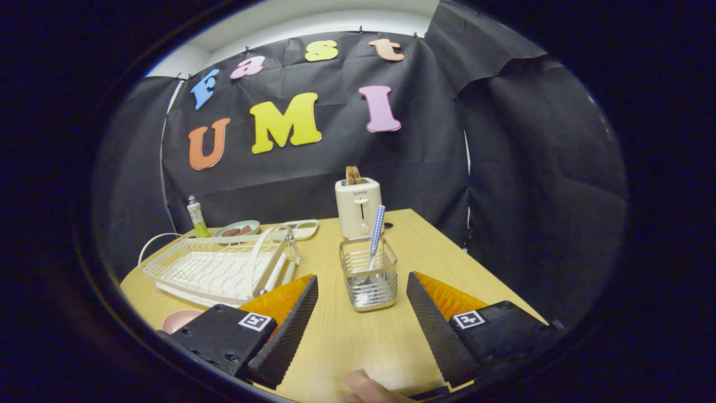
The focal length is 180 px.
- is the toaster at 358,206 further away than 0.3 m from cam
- yes
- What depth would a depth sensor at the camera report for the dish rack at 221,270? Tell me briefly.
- The camera sees the dish rack at 221,270 at a depth of 0.315 m.
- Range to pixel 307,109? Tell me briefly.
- The range from the camera to pixel 307,109 is 0.690 m.
